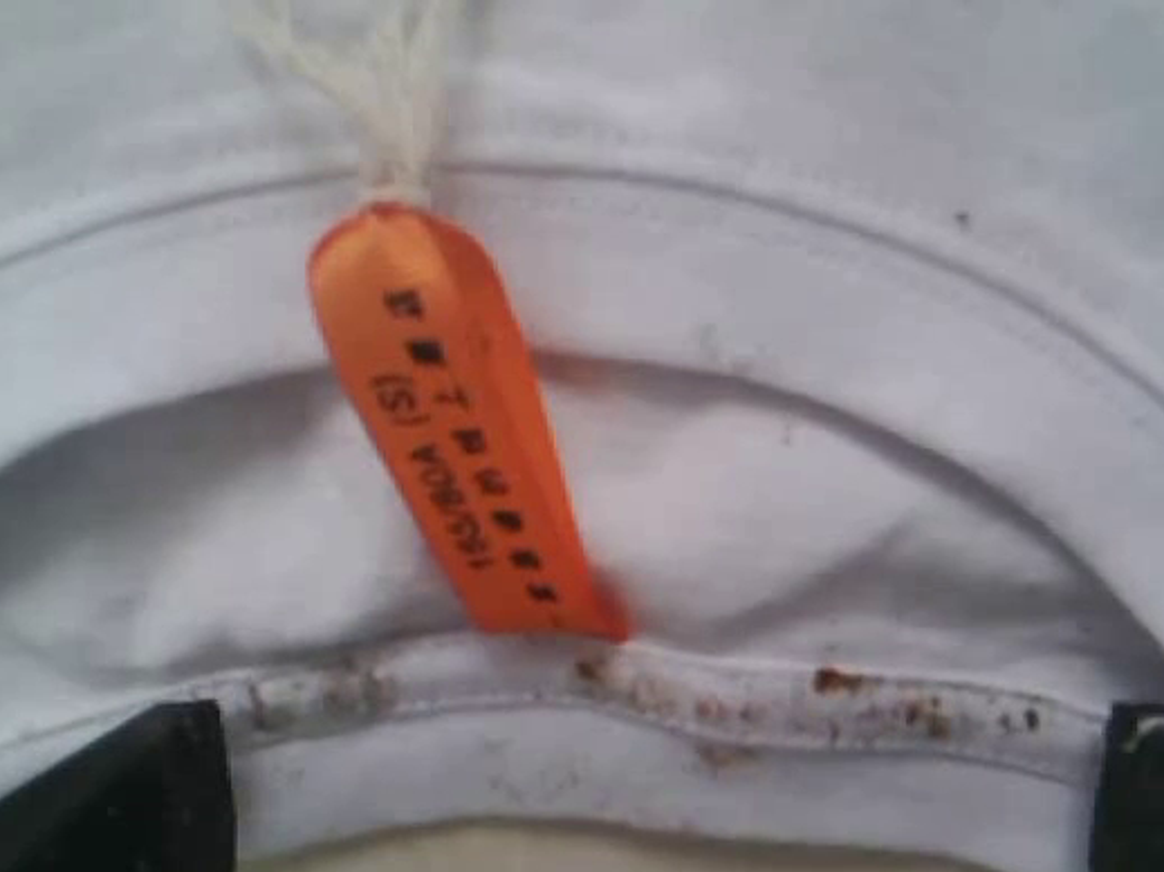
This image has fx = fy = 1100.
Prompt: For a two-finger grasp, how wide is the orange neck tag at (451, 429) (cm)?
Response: ~1.6 centimetres

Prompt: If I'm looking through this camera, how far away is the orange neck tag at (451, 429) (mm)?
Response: ~107 millimetres

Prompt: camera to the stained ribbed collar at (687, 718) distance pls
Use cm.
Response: ~12.9 centimetres

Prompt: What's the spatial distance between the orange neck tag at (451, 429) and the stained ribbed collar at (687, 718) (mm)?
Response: ~46 millimetres

